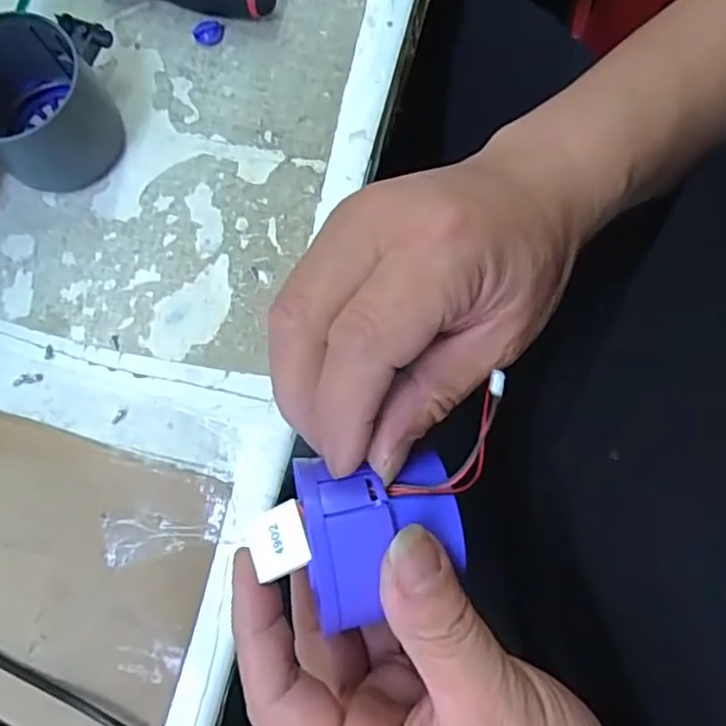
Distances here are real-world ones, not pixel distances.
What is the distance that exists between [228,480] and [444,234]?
0.153m

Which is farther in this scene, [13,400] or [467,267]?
[13,400]

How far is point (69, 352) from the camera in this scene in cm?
29.3

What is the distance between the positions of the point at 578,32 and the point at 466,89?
53.8cm

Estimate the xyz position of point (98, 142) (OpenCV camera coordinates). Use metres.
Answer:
(-0.123, -0.103, 0.303)

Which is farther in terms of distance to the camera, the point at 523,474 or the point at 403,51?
the point at 403,51

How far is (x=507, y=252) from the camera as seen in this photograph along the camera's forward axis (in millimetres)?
190

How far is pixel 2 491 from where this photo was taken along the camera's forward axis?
278 mm

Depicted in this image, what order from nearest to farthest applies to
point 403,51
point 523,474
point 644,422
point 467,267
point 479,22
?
point 467,267 < point 644,422 < point 523,474 < point 403,51 < point 479,22

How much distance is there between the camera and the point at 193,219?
0.303m

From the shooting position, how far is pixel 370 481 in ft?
0.672

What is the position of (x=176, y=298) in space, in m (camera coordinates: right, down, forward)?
(-0.084, -0.029, 0.295)

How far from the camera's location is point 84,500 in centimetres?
27.7

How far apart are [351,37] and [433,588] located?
26.3 centimetres

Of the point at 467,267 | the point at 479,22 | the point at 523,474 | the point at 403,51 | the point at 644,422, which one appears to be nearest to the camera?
the point at 467,267

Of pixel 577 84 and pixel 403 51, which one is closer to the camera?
pixel 577 84

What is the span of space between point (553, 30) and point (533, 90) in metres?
0.049

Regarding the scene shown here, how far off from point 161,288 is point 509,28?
0.340 m

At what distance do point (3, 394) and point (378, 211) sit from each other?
198 millimetres

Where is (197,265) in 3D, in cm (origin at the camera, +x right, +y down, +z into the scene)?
(-7.5, -4.5, 29.8)

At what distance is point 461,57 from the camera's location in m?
0.487

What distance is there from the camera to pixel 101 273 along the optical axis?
0.300m

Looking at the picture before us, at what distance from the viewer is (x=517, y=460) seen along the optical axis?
280 millimetres
